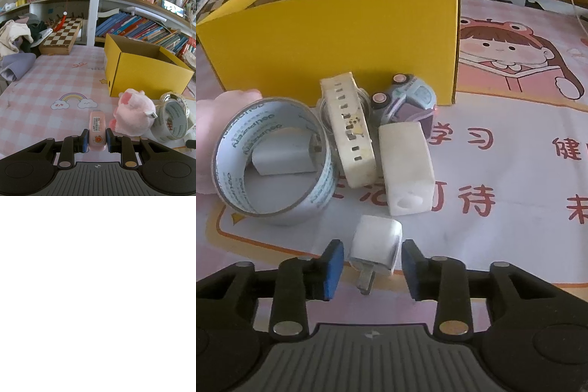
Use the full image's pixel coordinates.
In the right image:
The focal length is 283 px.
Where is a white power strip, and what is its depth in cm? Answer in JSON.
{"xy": [349, 131], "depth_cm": 16.8}
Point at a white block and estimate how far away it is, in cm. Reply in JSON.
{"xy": [406, 166], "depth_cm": 16.7}
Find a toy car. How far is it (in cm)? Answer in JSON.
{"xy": [410, 99], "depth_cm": 20.5}
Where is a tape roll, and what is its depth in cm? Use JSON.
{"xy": [274, 162], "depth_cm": 21.0}
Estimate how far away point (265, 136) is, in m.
0.205
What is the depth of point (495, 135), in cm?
22.5
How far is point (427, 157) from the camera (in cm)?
17.0
